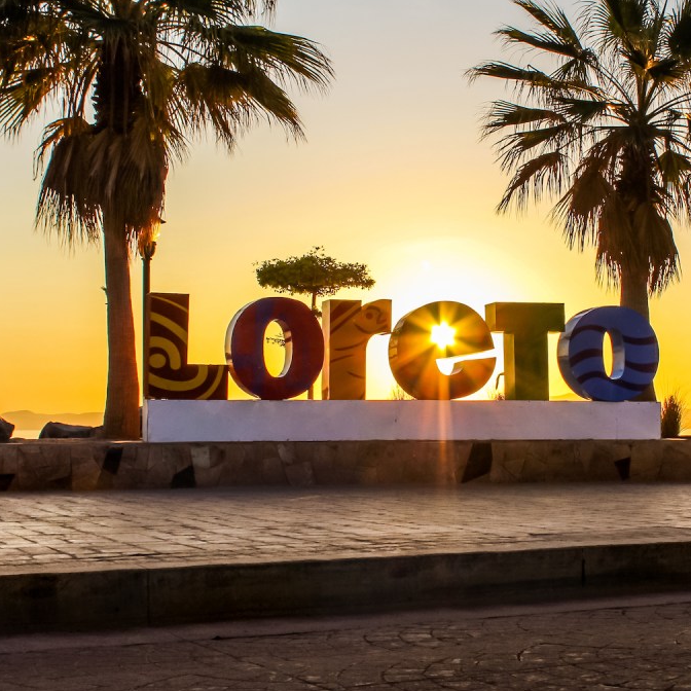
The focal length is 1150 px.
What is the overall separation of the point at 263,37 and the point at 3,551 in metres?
12.0

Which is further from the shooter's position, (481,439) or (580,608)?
(481,439)

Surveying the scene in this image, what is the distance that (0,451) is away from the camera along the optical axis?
12.3m

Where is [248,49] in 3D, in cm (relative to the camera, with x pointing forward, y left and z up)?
(1712, 145, 440)

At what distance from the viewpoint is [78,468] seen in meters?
12.5

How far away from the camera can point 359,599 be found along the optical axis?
20.4 ft

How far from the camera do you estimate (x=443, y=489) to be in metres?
12.9

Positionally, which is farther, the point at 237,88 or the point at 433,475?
the point at 237,88

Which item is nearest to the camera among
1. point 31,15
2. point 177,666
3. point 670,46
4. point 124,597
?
point 177,666

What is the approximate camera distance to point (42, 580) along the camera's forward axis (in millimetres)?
5668

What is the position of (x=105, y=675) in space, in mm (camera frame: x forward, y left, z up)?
(4727, 976, -1340)

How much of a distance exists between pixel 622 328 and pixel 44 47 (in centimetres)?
963

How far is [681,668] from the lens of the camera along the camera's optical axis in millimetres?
4731

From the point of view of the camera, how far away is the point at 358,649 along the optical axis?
17.1ft

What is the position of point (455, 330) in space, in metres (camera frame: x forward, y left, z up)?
(15.09, -1.44, 0.20)

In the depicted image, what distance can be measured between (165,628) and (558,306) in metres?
10.9

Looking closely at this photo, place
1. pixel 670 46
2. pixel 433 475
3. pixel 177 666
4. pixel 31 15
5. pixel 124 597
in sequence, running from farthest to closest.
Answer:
pixel 670 46 → pixel 31 15 → pixel 433 475 → pixel 124 597 → pixel 177 666

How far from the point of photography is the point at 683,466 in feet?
49.7

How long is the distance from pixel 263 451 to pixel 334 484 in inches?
36.1

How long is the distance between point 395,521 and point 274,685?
4180 mm

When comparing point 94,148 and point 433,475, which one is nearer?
point 433,475

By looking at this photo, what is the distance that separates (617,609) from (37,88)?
15.0 meters

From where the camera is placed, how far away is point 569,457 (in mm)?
14707
